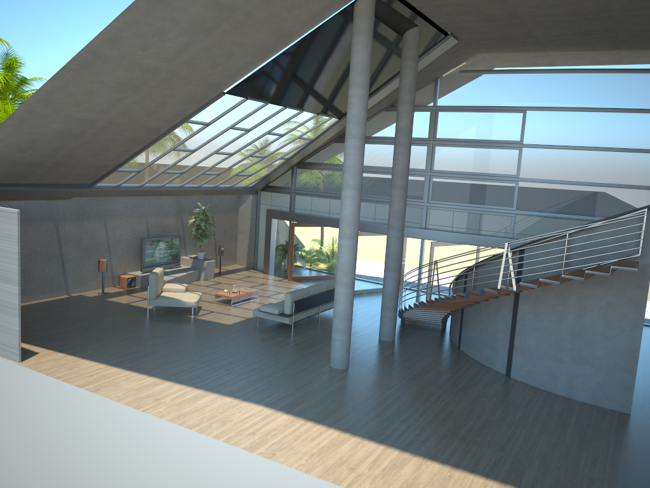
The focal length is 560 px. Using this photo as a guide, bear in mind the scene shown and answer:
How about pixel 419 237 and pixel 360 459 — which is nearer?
pixel 360 459

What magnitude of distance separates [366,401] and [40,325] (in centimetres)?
759

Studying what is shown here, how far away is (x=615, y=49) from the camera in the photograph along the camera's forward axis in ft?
44.7

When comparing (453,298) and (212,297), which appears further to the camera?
(212,297)

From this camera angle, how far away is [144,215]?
673 inches

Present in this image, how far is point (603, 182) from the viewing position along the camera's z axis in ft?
47.0

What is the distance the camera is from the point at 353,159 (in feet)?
34.0

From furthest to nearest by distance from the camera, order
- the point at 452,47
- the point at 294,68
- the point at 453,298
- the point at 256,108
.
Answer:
the point at 452,47
the point at 256,108
the point at 294,68
the point at 453,298

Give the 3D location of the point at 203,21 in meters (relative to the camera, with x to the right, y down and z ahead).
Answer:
(-1.94, -3.56, 9.00)

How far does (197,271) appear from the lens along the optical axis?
1793 centimetres

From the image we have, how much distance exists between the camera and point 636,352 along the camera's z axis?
949cm

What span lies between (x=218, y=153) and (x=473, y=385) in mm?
8760

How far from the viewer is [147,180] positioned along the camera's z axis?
15038 millimetres

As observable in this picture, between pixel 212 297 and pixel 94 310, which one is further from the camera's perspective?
pixel 212 297

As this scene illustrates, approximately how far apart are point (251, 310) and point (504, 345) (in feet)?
21.7

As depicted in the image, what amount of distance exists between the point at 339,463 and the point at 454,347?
605 cm

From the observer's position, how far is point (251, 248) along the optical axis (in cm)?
2074

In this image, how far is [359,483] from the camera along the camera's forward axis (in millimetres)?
6950

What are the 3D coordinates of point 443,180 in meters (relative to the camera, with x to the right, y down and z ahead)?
(3.37, -1.80, 16.03)

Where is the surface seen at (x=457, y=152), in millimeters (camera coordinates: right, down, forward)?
(3705, -2568, 15759)

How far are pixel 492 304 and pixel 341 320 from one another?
3.17m

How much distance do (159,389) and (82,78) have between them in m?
5.31

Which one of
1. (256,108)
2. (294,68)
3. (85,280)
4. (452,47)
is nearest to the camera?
(294,68)
